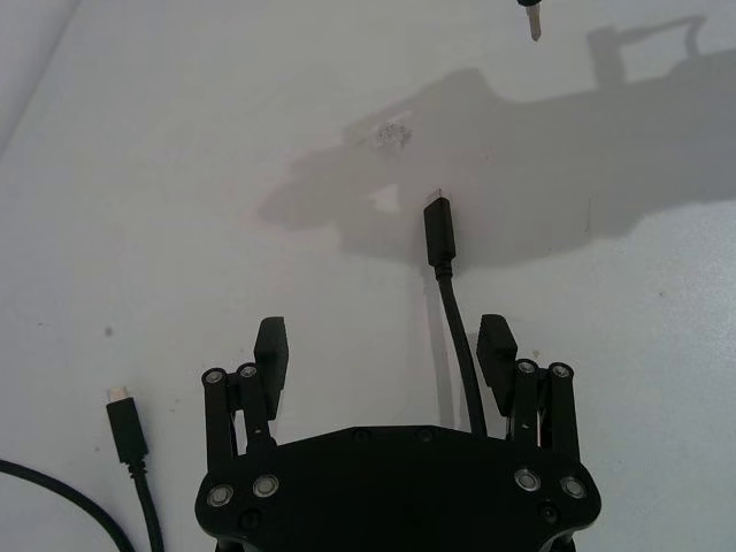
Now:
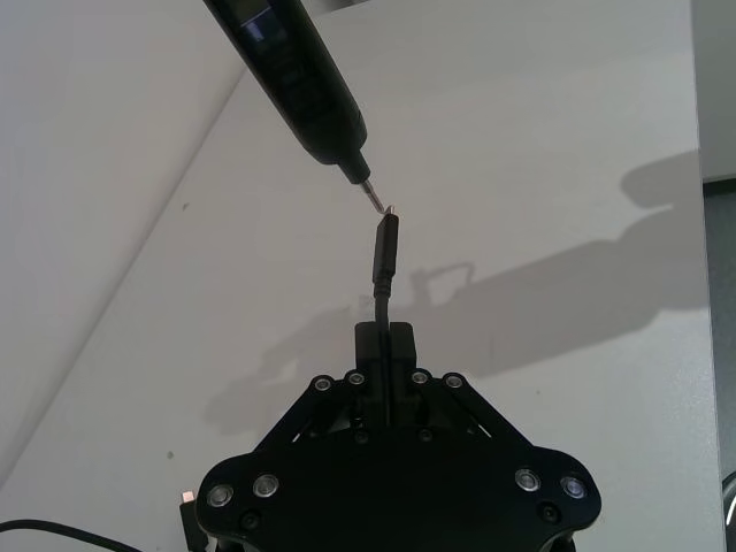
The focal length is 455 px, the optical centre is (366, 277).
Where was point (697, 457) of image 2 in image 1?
out of view
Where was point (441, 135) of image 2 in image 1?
out of view
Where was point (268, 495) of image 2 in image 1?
on the gripper
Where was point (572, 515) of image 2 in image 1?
on the gripper
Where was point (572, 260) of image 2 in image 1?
out of view
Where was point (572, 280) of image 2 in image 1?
out of view
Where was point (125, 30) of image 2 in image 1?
out of view
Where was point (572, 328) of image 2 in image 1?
[730, 188]
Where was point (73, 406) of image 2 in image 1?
out of view
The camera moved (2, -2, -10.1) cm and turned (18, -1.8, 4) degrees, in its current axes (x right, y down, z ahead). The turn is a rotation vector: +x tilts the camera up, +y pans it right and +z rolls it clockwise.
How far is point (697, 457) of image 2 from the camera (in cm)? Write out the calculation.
Match in image 1: out of view, so can't triangulate
Depth: about 21.5 cm
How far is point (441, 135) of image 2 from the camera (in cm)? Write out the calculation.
Match in image 1: out of view, so can't triangulate
Depth: about 40.9 cm
